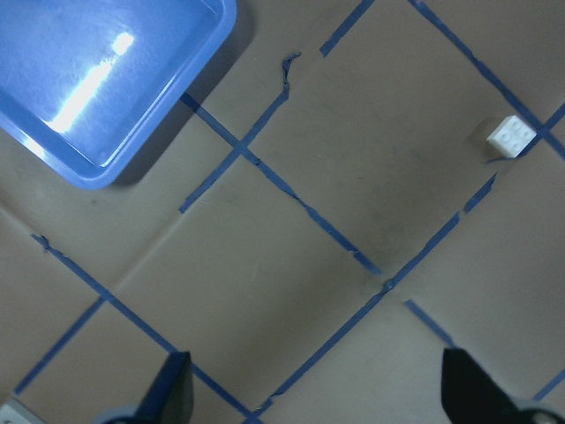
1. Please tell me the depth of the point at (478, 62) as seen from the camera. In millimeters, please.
roughly 440 mm
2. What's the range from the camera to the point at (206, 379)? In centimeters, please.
roughly 50.7 cm
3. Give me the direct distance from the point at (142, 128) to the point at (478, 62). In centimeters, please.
roughly 36.4 cm
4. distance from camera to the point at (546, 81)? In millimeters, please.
roughly 442 mm
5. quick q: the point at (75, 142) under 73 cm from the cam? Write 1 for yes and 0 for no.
1
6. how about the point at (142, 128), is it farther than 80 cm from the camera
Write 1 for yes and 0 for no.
0
